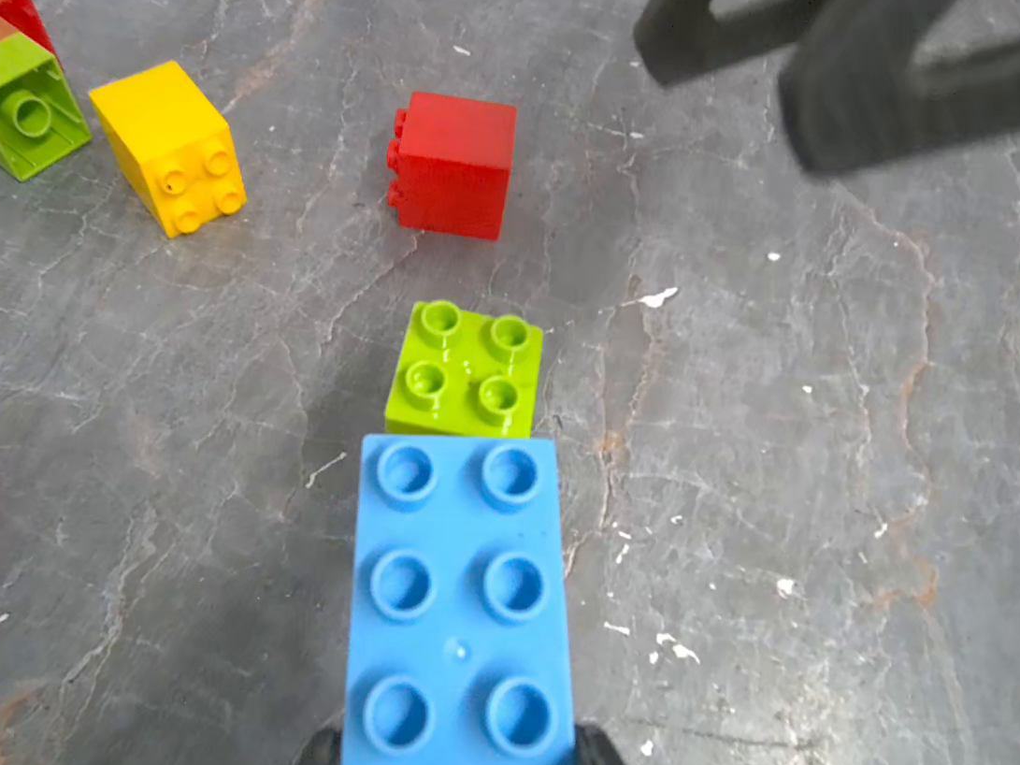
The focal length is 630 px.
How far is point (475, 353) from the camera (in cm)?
14.5
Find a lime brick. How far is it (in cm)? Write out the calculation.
Pixel: (465, 368)
Edges: (398, 364), (538, 384)
Apparent span = √((538 - 398)² + (384 - 364)²) = 141 px
Actual span ≈ 3.2 cm
Distance = focal length × actual span / apparent span = 630 × 3.2 / 141 = 14.3 cm
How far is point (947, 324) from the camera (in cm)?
24.1
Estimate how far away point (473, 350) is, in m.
0.146
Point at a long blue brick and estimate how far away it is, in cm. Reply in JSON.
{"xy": [454, 687], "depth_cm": 8.7}
